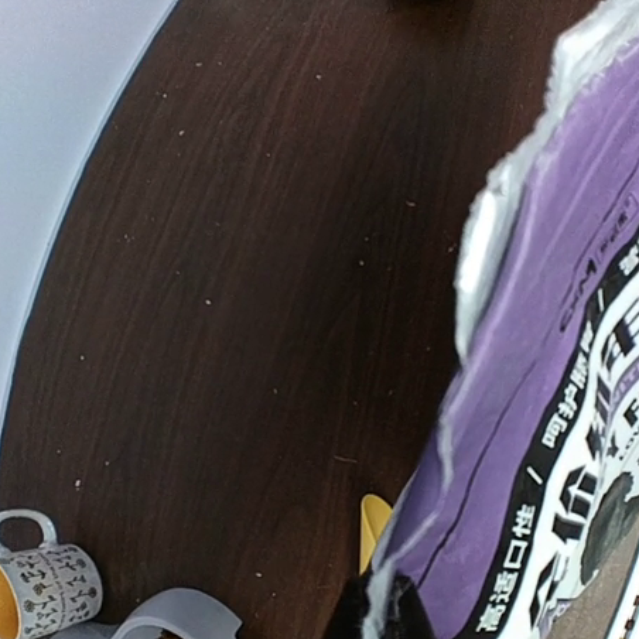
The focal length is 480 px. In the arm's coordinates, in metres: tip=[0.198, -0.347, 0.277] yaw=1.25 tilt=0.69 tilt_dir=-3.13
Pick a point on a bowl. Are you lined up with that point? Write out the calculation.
Bowl: at (194, 617)
Spot straight below the gripper: (468, 496)
Error right in the image ≈ -0.224 m
Error up in the image ≈ -0.116 m
Image right, in the arm's axes = (cos(yaw), sin(yaw)) = (cos(1.25), sin(1.25)) = (0.315, 0.949)
Image up, in the arm's axes = (-sin(yaw), cos(yaw)) = (-0.949, 0.315)
Move = error right × image right + error up × image up = -0.224 × (0.315, 0.949) + (-0.116) × (-0.949, 0.315) = (0.040, -0.249) m
Target = tip + move = (0.198, -0.347) + (0.040, -0.249) = (0.238, -0.596) m
Distance to move = √(0.040² + (-0.249)²) = 0.252 m
Lined up (within 0.02 m)? 0.252 ≥ 0.02, so no
